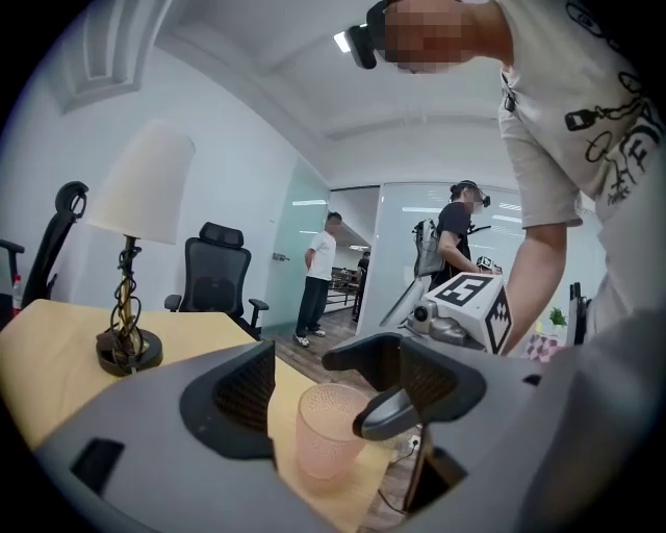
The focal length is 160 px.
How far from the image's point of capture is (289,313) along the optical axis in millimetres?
2049

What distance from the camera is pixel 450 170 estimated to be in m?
1.642

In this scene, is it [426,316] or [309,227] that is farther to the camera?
[309,227]

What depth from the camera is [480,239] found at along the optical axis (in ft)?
4.716

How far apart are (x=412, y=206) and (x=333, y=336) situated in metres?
2.147

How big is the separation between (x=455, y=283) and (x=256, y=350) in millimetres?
207

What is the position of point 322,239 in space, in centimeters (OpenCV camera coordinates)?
(-17.5, -31.9, 195.5)

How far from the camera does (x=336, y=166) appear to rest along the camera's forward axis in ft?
7.972

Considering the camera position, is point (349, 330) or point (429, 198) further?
point (349, 330)

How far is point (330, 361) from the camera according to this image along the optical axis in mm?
153

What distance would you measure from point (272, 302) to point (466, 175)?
2.983m

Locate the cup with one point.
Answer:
[325,436]

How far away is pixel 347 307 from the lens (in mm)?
4161

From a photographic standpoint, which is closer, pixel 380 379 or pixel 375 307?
pixel 380 379

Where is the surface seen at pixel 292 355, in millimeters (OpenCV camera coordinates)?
(-468, 982, 1544)

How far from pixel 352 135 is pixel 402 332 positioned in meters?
3.261

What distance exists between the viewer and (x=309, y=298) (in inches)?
76.94

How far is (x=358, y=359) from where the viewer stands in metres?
0.163
